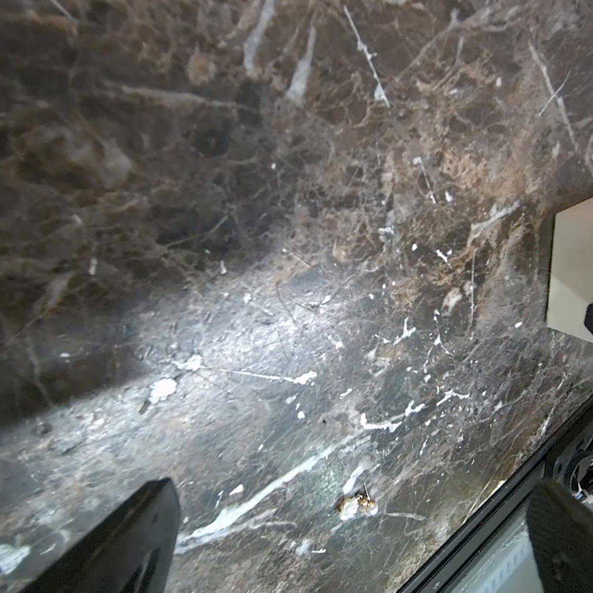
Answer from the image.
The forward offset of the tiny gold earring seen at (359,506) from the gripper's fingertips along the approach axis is 0.067 metres.
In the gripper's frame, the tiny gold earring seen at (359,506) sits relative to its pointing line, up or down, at 0.100 metres down.
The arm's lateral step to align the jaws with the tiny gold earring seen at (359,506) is 0.005 metres to the right.
